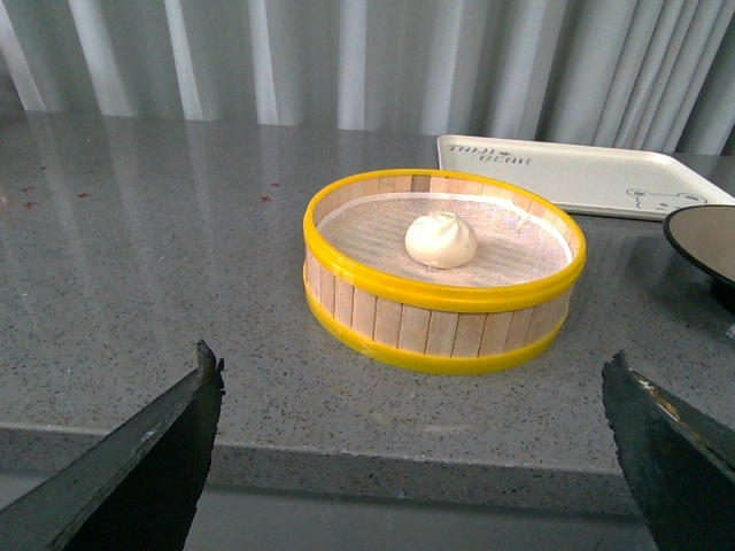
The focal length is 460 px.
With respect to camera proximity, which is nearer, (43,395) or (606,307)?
(43,395)

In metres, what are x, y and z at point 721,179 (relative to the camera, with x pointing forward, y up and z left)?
(0.699, 0.159, -0.546)

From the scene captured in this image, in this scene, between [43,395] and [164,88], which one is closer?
[43,395]

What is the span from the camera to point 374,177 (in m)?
0.43

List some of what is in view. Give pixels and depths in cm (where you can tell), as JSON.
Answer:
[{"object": "cream tray", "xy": [574, 172]}, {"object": "white pleated bun", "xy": [441, 240], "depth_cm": 35.1}, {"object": "yellow-rimmed wooden steamer basket", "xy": [442, 327], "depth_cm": 28.0}]

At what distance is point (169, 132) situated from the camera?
29.63 inches

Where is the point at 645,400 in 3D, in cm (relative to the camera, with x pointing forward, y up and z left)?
(8.4, -2.2, -5.2)

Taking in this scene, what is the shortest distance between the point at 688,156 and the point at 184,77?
0.88 meters

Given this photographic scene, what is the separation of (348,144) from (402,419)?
563mm

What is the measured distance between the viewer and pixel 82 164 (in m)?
0.60

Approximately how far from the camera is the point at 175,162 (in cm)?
62.9

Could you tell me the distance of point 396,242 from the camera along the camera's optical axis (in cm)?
39.8

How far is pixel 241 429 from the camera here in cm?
25.7

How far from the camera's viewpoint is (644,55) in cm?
70.8

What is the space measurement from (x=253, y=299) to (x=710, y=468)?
12.76 inches

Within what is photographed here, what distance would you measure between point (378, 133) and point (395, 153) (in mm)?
107

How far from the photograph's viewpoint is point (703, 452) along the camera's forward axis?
73mm

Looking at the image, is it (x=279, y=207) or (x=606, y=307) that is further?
(x=279, y=207)
